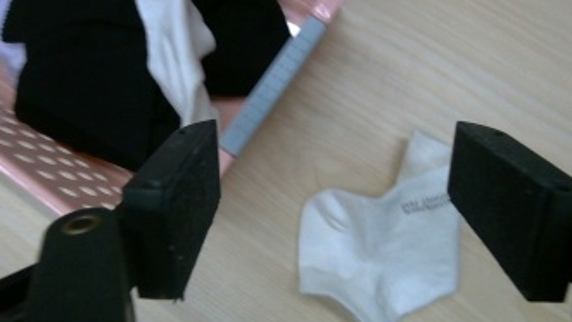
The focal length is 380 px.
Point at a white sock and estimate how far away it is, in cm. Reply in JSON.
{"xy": [175, 45], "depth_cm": 20.7}
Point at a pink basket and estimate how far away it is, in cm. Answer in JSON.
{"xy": [298, 57], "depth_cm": 18.3}
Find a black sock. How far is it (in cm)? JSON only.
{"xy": [83, 45], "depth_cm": 24.1}
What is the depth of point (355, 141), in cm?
25.8
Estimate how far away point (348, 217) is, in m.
0.244
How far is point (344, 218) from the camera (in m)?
0.244
